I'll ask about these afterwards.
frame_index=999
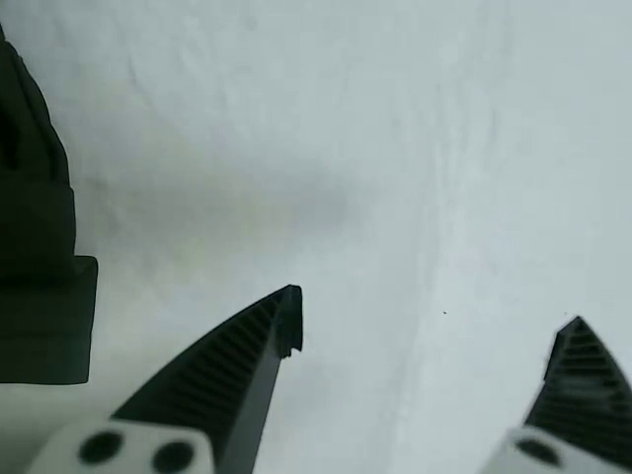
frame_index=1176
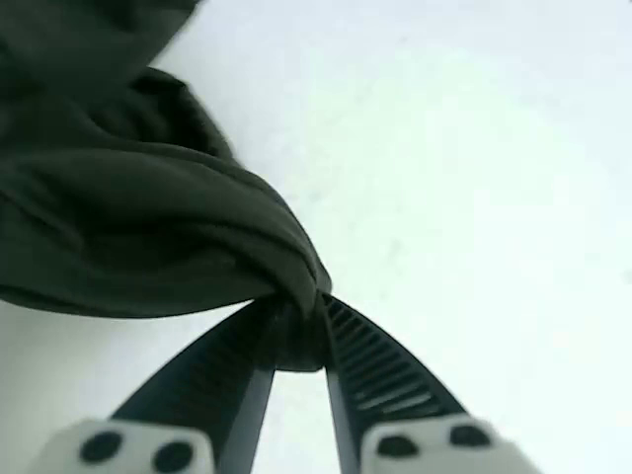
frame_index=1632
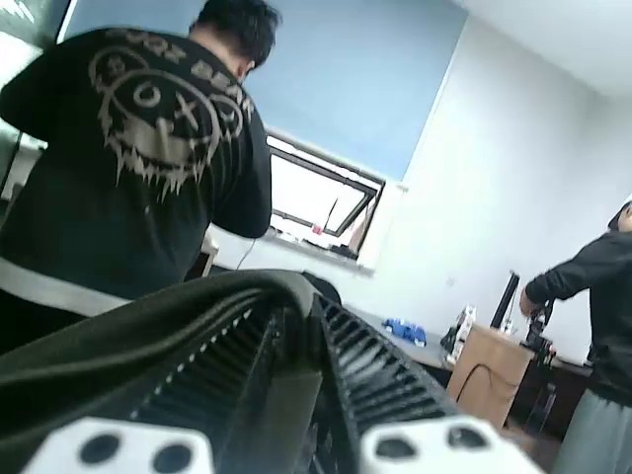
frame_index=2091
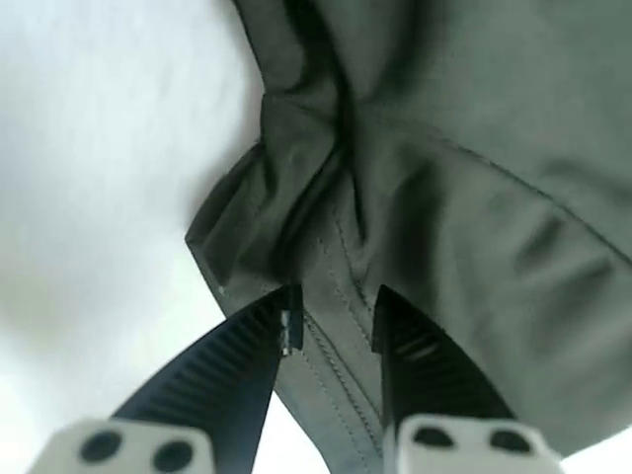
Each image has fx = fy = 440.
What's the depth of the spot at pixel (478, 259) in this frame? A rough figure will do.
13 cm

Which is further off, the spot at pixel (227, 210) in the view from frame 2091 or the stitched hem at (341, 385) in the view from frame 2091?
the stitched hem at (341, 385) in the view from frame 2091

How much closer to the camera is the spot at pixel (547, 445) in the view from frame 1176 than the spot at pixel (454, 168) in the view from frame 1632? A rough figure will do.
289 cm

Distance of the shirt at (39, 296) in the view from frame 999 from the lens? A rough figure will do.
15 cm

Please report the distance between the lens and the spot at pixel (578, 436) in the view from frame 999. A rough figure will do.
8 cm

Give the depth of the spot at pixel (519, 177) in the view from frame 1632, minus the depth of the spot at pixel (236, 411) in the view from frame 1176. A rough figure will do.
325 cm

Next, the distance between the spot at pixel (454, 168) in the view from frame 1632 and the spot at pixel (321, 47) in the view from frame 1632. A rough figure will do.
123 cm

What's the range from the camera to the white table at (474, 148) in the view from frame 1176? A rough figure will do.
29 cm

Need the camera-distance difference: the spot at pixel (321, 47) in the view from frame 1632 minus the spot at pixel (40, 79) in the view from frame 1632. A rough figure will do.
202 cm

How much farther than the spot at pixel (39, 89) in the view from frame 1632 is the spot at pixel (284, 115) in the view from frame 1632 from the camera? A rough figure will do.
200 cm

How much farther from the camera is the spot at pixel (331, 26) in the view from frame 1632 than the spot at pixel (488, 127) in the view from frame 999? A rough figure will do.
261 cm

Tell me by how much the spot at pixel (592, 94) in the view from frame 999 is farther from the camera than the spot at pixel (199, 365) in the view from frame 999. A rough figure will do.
10 cm

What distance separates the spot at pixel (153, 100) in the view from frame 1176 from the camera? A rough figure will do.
24 cm

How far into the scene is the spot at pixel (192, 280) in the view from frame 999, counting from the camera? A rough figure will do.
18 cm

